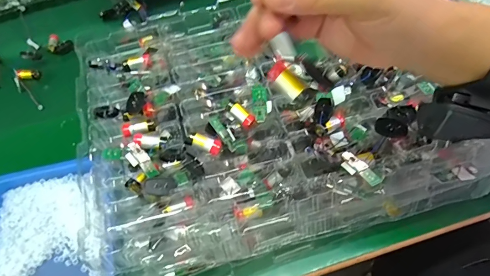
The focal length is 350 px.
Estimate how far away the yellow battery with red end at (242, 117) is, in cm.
38.9
